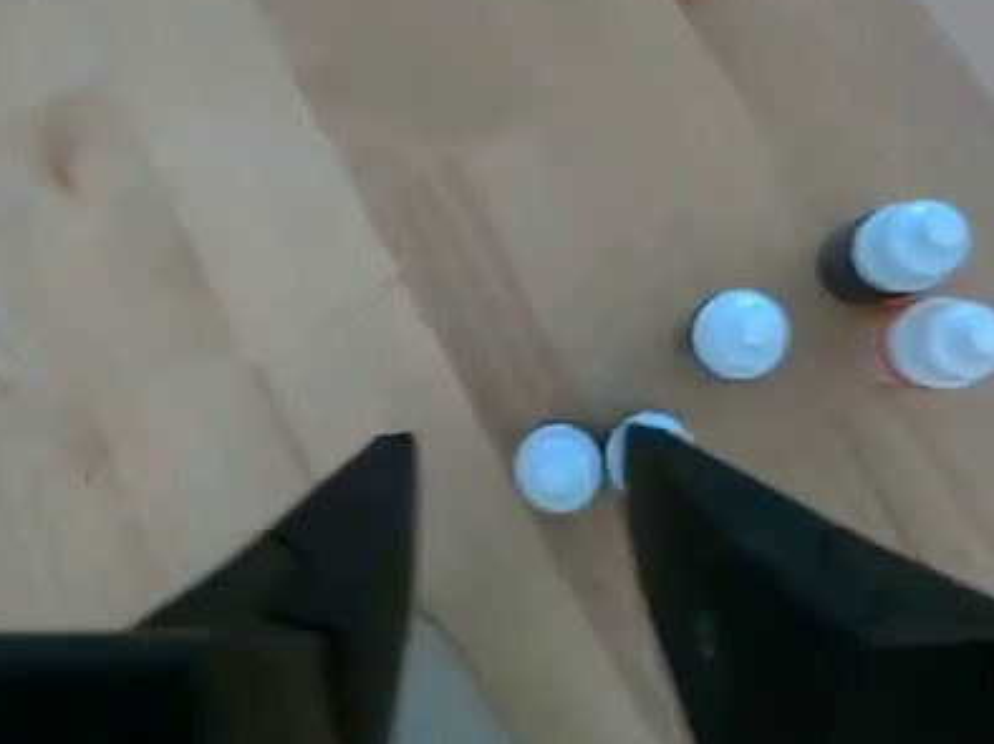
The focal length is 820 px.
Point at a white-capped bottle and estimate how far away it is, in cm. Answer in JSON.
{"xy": [894, 255], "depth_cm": 15.4}
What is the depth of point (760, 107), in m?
0.195
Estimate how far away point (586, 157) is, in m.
0.203
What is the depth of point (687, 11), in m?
0.201
